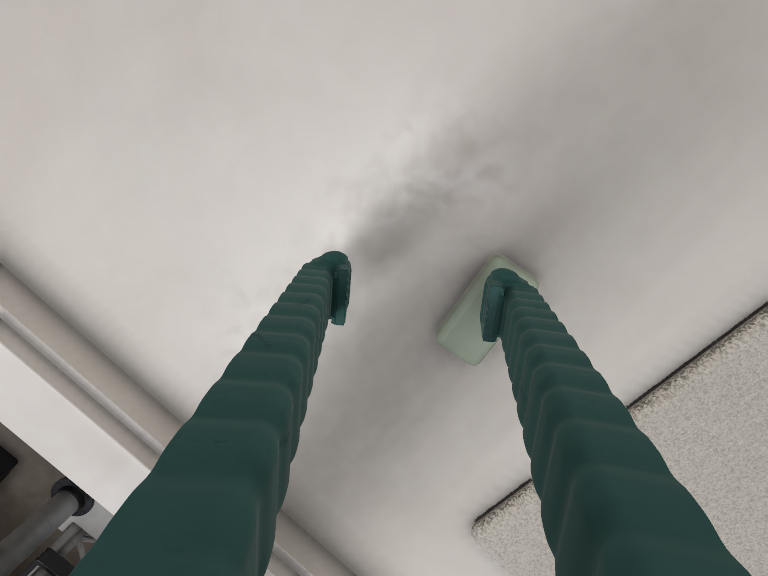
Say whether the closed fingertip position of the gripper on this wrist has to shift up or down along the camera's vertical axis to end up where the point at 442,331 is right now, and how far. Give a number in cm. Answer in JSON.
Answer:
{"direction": "down", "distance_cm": 3.6}

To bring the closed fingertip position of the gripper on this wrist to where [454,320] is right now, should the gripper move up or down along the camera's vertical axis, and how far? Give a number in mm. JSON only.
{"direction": "down", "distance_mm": 25}

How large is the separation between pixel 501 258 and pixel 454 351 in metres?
0.094

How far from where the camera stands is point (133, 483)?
1.311ft

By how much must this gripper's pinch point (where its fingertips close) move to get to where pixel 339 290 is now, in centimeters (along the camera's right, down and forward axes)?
(-5.2, -0.3, -3.2)

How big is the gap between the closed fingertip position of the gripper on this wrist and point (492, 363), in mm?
153

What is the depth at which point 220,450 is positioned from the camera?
8.4 centimetres

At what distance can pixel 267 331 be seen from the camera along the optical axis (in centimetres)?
15.5

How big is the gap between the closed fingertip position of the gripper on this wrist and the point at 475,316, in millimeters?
96

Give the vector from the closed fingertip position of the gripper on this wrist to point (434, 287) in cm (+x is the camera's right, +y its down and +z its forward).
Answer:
(2.5, -0.5, 9.4)

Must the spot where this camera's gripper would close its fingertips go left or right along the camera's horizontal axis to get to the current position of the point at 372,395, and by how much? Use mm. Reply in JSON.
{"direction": "left", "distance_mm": 35}

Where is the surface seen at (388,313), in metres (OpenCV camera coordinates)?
(0.004, 0.025, 0.406)

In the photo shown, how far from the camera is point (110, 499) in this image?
1.332 feet

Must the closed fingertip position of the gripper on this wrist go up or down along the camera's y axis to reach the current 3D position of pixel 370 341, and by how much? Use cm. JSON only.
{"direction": "down", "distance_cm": 4.9}

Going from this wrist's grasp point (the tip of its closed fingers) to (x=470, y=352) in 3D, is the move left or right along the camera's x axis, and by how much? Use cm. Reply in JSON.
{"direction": "right", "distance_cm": 5.6}

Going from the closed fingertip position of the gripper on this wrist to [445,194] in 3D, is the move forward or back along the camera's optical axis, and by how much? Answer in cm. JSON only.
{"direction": "forward", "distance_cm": 7.4}

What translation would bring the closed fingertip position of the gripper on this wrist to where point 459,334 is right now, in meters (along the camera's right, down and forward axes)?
(0.046, 0.038, 0.078)

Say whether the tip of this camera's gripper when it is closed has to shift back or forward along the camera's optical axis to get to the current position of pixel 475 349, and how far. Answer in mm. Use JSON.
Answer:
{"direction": "forward", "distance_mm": 80}

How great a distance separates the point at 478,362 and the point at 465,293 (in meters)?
0.065

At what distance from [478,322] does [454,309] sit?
2.4 centimetres
